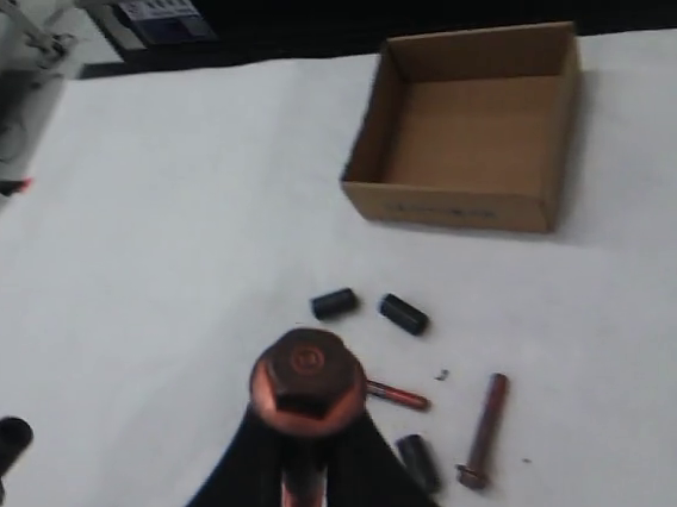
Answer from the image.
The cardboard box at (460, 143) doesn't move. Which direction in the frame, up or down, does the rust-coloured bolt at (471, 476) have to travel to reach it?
up
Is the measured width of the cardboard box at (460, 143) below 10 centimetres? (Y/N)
N.
